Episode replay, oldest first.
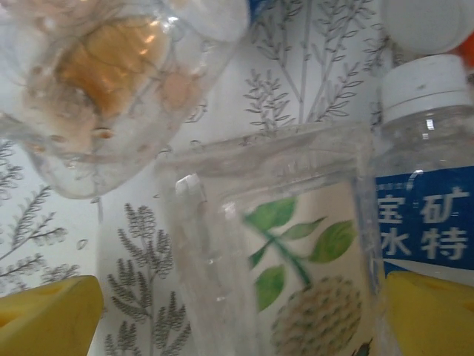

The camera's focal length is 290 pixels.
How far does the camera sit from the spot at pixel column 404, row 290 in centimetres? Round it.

8

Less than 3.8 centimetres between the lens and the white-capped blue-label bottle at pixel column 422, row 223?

No.

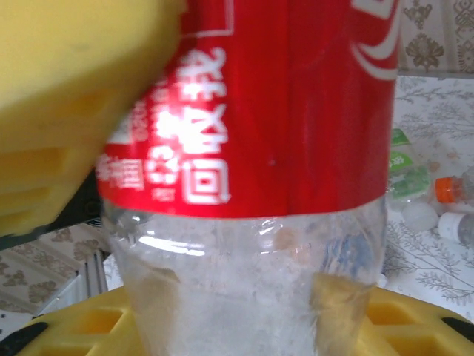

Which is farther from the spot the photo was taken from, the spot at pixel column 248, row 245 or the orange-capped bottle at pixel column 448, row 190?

orange-capped bottle at pixel column 448, row 190

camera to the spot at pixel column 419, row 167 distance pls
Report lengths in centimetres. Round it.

34

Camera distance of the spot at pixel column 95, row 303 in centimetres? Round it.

7

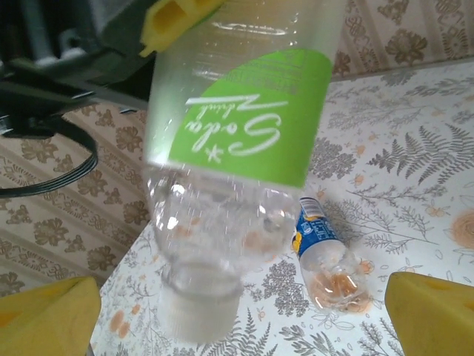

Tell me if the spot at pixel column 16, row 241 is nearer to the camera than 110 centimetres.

Yes.

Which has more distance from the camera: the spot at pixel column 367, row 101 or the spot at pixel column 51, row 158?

spot at pixel column 51, row 158

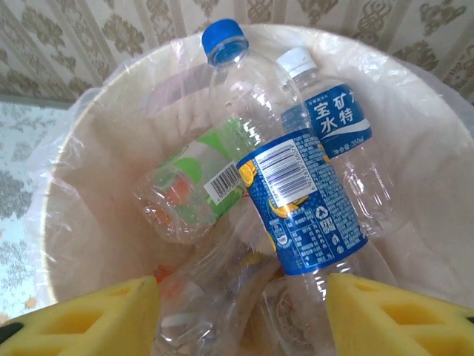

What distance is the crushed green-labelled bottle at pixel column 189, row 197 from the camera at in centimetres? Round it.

20

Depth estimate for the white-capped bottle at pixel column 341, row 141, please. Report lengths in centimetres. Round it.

21

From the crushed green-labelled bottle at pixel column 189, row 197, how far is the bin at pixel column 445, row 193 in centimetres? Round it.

17

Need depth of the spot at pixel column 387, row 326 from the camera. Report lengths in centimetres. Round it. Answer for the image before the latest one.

29

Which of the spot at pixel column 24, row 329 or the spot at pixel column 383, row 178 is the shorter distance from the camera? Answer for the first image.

spot at pixel column 24, row 329

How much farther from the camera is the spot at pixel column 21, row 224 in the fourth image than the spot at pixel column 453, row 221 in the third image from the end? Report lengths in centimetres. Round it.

18

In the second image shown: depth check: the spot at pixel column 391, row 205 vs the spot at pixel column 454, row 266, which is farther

spot at pixel column 391, row 205

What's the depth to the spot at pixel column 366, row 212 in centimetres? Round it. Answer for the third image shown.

38

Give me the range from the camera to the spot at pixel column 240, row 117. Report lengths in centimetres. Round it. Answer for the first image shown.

12

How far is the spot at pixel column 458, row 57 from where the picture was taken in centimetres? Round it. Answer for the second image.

48

